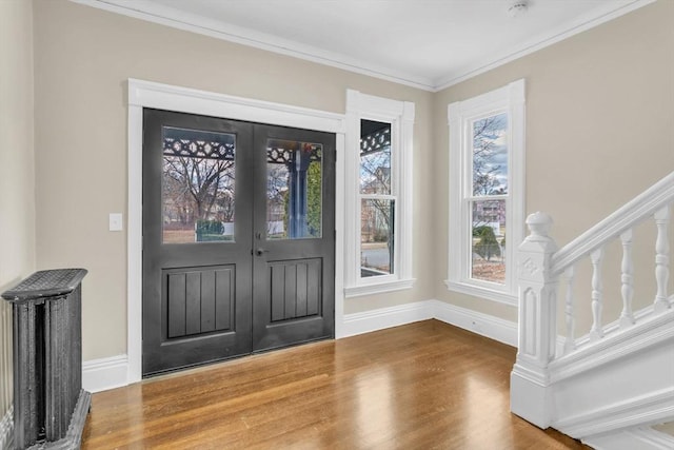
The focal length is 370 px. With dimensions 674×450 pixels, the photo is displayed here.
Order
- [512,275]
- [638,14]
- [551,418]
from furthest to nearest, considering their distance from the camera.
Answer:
[512,275], [638,14], [551,418]

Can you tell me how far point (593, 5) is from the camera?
2779 mm

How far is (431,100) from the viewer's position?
4375 mm

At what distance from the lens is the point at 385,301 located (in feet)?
13.4

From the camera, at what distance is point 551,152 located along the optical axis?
322cm

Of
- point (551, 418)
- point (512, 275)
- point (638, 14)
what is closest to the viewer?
point (551, 418)

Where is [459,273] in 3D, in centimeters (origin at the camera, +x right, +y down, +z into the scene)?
(136, 54, 412)

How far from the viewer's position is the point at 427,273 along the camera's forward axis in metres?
4.38

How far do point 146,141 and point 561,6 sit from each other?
3.30 meters

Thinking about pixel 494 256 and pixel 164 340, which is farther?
pixel 494 256

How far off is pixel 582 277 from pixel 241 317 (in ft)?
9.32

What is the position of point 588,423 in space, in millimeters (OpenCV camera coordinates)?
(1367, 1077, 2021)

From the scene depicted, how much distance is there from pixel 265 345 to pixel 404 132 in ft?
8.71

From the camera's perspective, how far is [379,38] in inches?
130

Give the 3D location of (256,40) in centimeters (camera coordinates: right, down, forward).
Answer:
(-70, -160, 322)

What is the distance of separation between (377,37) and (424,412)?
9.83 ft

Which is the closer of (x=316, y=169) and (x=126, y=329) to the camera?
(x=126, y=329)

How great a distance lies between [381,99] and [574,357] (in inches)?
116

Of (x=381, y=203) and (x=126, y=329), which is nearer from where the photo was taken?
(x=126, y=329)

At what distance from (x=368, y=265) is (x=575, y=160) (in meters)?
2.13

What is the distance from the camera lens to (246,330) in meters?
3.25

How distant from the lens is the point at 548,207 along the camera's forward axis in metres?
3.25

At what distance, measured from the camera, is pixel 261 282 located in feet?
10.9
